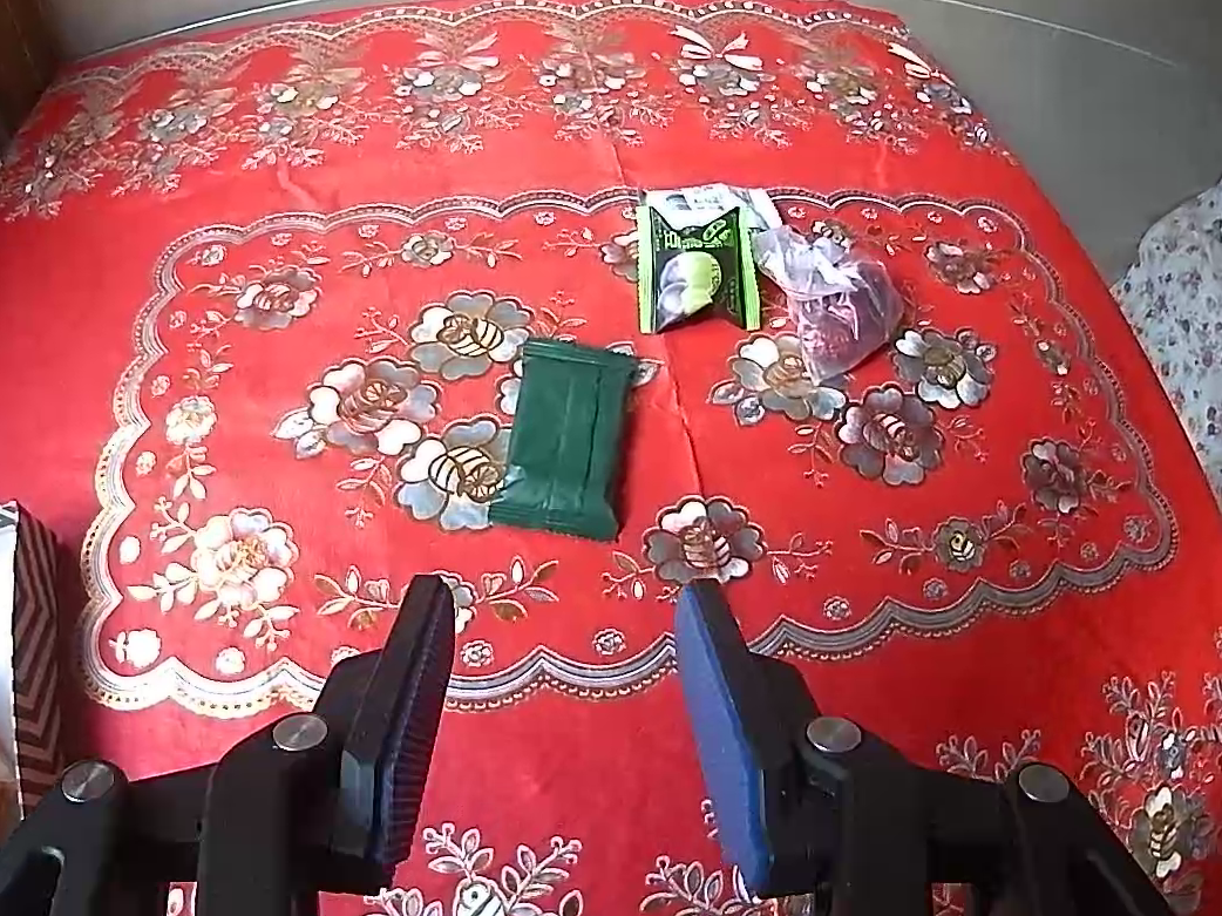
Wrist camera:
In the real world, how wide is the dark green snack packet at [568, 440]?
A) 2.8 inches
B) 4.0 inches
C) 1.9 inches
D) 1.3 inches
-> C
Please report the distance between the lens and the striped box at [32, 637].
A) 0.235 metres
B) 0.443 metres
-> A
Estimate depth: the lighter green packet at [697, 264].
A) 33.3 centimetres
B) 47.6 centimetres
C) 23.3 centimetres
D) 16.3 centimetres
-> A
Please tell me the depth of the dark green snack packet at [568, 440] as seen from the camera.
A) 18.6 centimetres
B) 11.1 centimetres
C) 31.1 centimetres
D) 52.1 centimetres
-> C
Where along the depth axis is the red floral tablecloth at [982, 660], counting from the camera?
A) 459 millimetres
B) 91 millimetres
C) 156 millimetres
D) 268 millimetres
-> D
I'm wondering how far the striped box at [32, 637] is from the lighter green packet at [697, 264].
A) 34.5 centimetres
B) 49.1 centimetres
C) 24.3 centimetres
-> A
